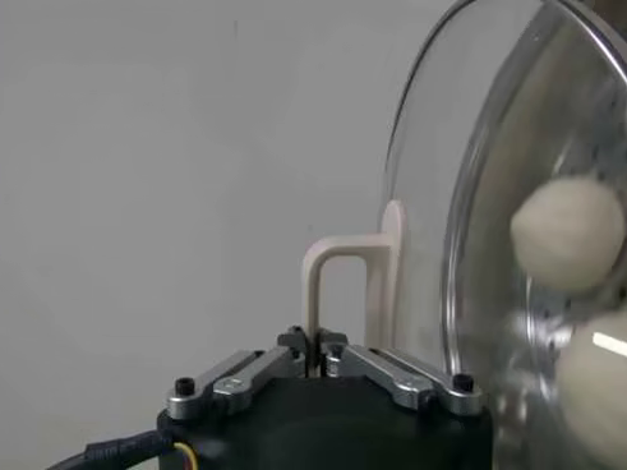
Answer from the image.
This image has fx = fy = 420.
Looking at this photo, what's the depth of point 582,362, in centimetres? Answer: 23.6
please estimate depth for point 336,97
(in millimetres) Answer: 538
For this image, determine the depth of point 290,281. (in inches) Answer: 22.7
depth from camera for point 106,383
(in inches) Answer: 22.8
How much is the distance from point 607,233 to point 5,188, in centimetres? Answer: 64.6
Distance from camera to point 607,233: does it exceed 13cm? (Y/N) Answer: Y
